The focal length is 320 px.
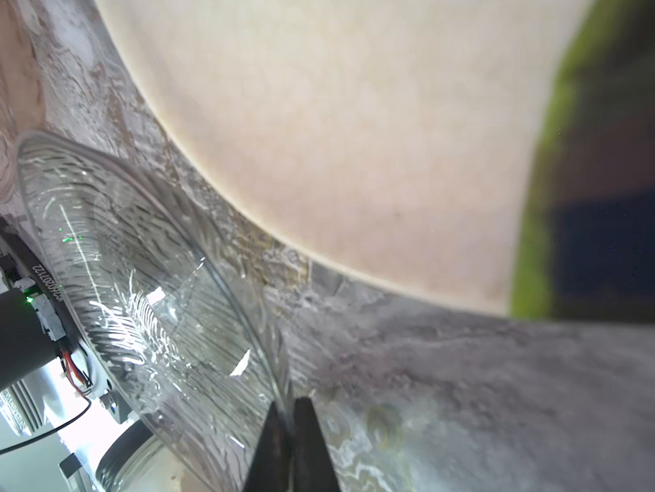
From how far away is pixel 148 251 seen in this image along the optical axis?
0.399 feet

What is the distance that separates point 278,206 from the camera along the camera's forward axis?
0.194ft

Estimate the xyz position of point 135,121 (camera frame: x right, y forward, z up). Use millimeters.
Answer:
(-66, 100, 40)

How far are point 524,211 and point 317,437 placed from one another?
0.064m

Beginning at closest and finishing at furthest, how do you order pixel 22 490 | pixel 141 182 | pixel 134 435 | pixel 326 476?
pixel 326 476 → pixel 141 182 → pixel 134 435 → pixel 22 490

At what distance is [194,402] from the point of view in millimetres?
146

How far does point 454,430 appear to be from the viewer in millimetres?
83

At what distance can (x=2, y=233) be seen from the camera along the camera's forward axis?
0.236m

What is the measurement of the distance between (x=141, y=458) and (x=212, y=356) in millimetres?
99

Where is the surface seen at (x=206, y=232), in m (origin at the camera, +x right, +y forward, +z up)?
(-0.041, 0.102, 0.004)

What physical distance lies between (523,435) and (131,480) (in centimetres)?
19.0

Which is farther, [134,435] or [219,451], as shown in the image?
[134,435]

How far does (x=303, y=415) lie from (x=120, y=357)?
142 millimetres

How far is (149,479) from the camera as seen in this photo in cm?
16.2

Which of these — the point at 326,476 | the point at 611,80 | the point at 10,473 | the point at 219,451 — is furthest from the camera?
the point at 10,473

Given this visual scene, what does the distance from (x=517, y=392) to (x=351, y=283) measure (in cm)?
3.9

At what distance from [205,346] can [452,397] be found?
0.303 ft

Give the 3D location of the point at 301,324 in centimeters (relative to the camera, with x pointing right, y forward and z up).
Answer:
(-0.8, 9.6, -2.2)

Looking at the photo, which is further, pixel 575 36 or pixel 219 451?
pixel 219 451

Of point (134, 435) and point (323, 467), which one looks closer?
point (323, 467)

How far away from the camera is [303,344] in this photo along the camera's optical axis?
0.099 meters

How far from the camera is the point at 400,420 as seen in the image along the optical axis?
0.091 m

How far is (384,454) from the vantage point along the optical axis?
3.91 inches
